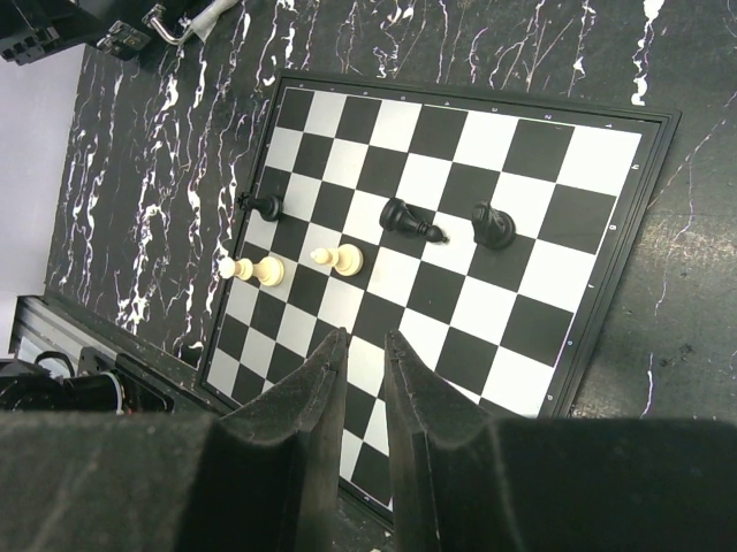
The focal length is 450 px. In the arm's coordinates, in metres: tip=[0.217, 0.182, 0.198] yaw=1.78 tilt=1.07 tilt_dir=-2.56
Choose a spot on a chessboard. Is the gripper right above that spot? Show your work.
Chessboard: at (504, 321)
Spot straight below the gripper: (507, 332)
Offset right in the picture ≈ -0.001 m
Offset up in the picture ≈ 0.007 m
Picture right, in the arm's axes = (cos(yaw), sin(yaw)) = (cos(1.78), sin(1.78)) = (-0.208, 0.978)
Picture up, in the arm's axes = (-sin(yaw), cos(yaw)) = (-0.978, -0.208)
Move = offset right × picture right + offset up × picture up = -0.001 × (-0.208, 0.978) + 0.007 × (-0.978, -0.208) = (-0.007, -0.002) m
New position = tip + move = (0.217, 0.182) + (-0.007, -0.002) = (0.210, 0.180) m
Length of the move = √((-0.007)² + (-0.002)²) = 0.007 m
Lined up (within 0.02 m)? 0.007 < 0.02, so yes
